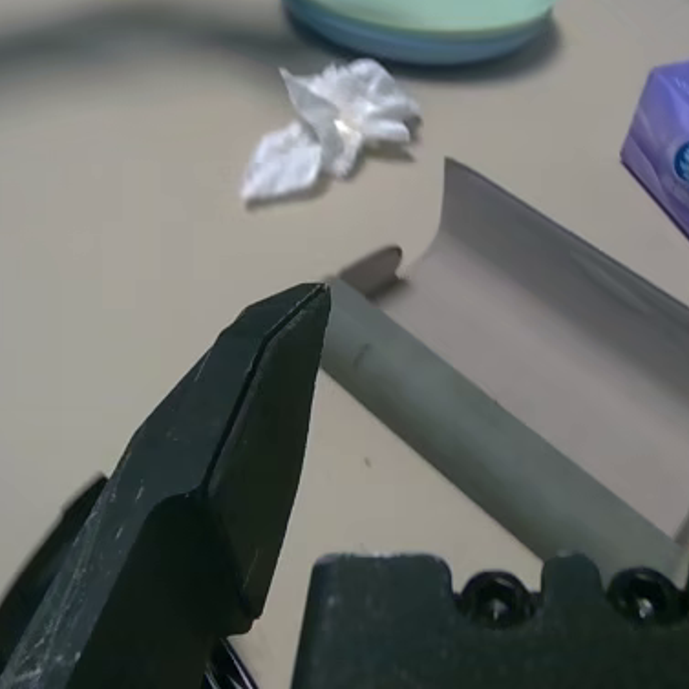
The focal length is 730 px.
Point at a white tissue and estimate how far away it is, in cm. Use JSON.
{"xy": [353, 108], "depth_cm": 35.7}
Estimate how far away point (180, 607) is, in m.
0.076
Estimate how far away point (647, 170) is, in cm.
37.4
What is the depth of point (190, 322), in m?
0.271
